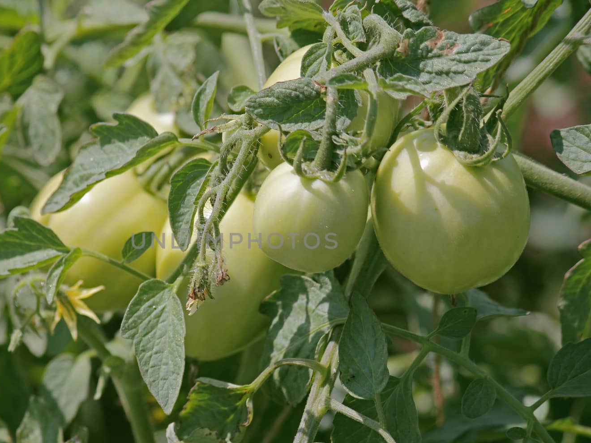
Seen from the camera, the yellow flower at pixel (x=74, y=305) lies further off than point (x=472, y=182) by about 8.6 centimeters.
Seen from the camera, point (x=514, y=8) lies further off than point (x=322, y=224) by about 6.8 centimeters.
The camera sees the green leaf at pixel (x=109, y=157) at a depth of 40.4 centimeters.
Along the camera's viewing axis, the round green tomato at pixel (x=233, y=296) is 41.7 centimeters out.
